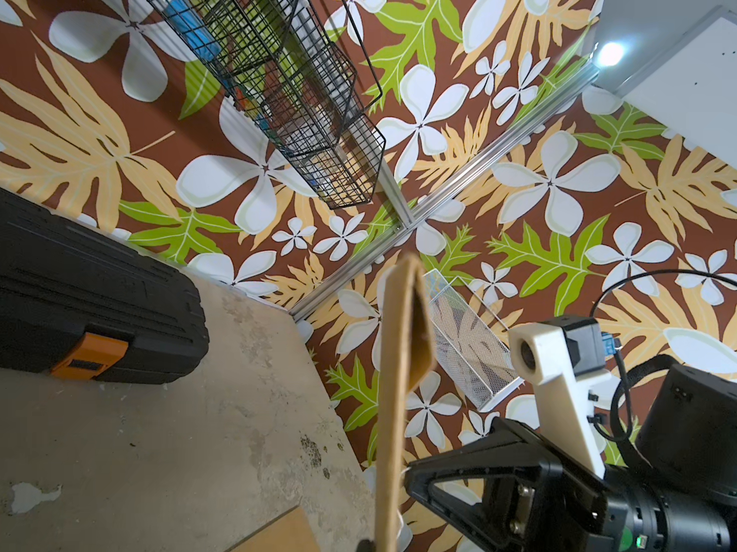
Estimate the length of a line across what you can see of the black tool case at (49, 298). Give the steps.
Physical size: about 13.8 cm
Edge pixels: (37, 371), (64, 217)
Apparent size = sqrt((64 - 37)^2 + (371 - 217)^2) = 156 px
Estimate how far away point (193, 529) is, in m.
0.330
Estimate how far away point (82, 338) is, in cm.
28.6
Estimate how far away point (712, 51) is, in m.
0.734
